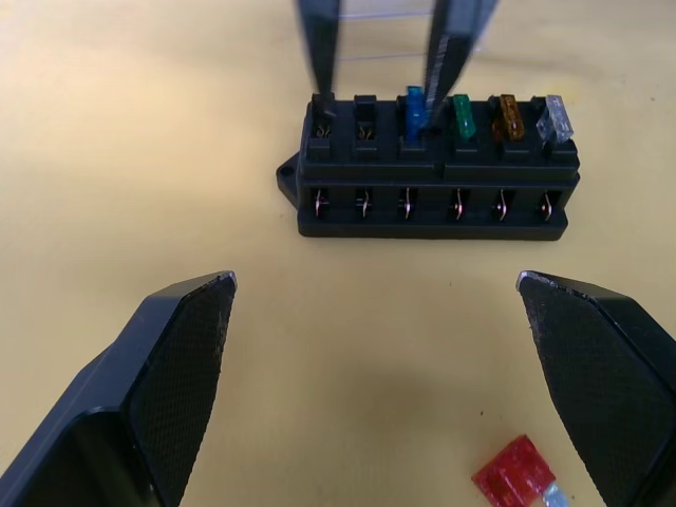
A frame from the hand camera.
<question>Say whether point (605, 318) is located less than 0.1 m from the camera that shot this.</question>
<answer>yes</answer>
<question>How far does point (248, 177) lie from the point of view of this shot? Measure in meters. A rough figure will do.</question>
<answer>~0.18 m</answer>
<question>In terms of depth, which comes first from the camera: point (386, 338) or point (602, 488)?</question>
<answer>point (602, 488)</answer>
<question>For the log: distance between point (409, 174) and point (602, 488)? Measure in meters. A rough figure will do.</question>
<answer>~0.10 m</answer>
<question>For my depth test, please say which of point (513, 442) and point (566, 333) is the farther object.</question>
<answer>point (513, 442)</answer>
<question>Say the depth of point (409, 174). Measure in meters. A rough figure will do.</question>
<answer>~0.15 m</answer>
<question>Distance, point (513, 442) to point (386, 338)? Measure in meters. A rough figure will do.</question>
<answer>~0.05 m</answer>
